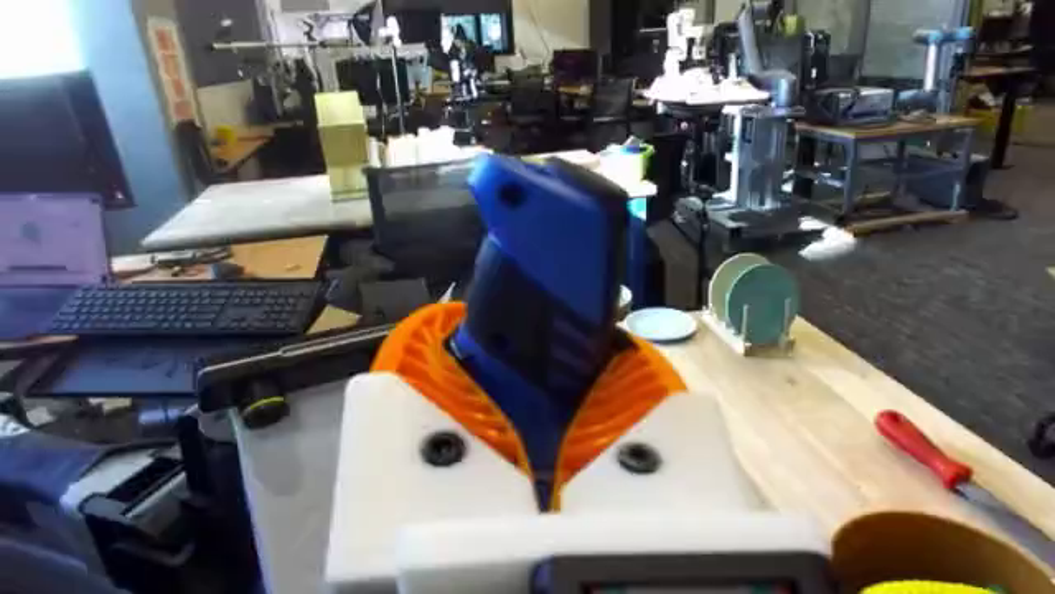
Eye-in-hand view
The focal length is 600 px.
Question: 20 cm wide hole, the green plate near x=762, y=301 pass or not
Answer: yep

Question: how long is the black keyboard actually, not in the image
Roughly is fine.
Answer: 43 cm

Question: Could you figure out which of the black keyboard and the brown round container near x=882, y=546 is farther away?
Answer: the black keyboard

